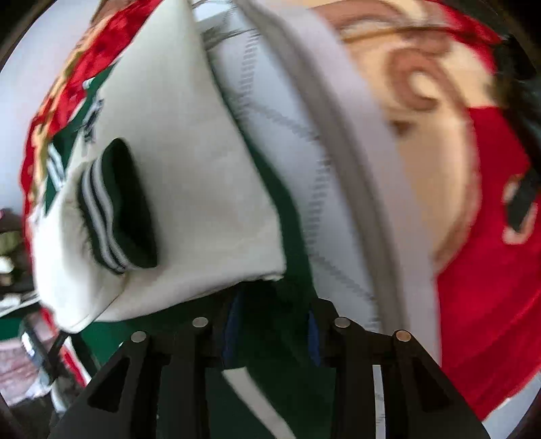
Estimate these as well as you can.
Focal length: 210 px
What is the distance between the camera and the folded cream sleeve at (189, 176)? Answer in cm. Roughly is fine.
Looks like 9 centimetres.
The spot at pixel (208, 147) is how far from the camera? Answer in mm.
Somewhere near 91 millimetres.
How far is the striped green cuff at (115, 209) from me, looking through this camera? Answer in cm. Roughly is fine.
8 centimetres from the camera.
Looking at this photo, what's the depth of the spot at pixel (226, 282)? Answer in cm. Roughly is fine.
I'd say 10 centimetres.
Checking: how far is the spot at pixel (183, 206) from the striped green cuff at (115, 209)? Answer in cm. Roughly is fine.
Looks like 4 centimetres.
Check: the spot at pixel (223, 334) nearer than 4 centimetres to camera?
no
